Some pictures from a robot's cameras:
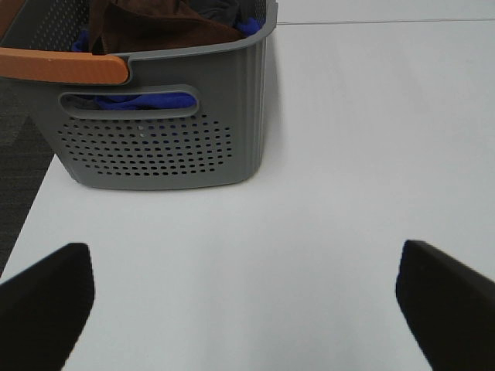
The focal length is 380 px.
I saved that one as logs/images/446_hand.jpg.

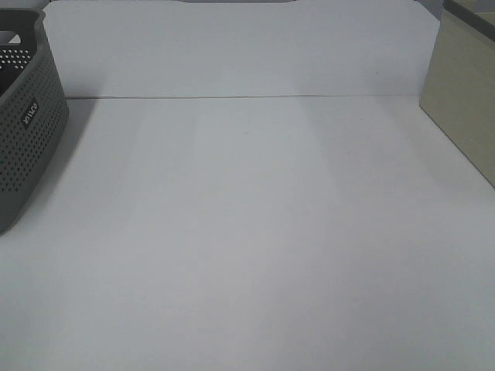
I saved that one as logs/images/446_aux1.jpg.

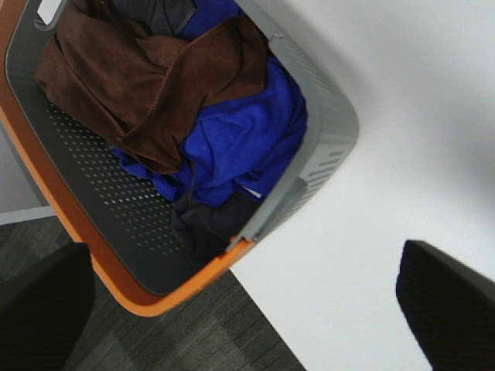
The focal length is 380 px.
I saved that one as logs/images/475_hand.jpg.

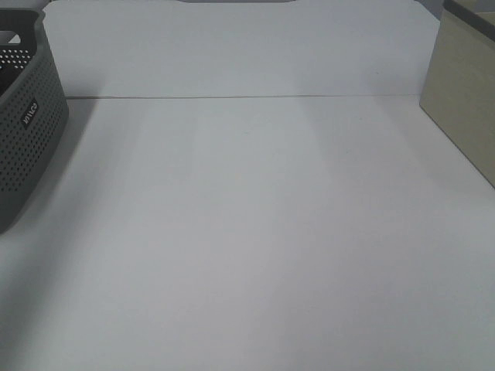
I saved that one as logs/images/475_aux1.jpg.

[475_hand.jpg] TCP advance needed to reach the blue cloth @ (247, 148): 27.9 cm.
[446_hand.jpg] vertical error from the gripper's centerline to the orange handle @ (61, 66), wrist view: Up by 4.0 cm.
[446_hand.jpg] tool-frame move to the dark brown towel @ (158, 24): Left by 10.1 cm, then up by 7.1 cm, then forward by 40.4 cm.
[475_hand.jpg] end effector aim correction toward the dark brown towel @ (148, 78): Left by 10.7 cm, then up by 1.4 cm.
